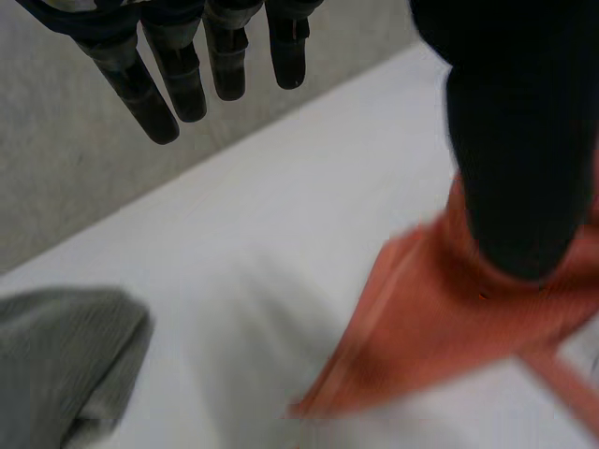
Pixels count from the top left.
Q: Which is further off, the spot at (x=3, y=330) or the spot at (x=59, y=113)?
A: The spot at (x=59, y=113)
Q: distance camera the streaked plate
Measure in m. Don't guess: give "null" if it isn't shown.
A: null
